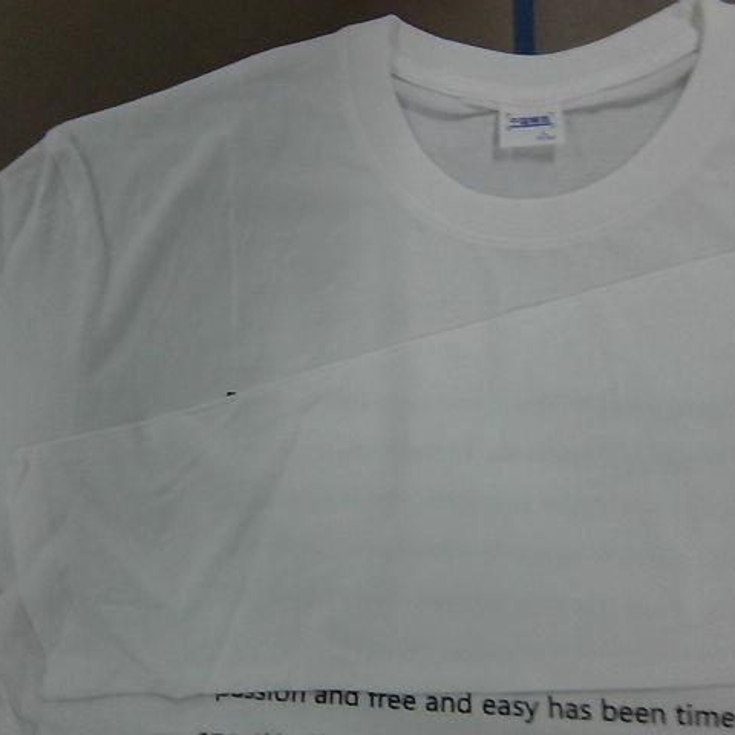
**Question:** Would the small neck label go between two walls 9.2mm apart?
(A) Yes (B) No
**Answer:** B

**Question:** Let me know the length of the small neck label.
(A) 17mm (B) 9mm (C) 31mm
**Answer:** C

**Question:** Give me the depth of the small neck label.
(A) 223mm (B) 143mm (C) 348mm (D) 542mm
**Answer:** C

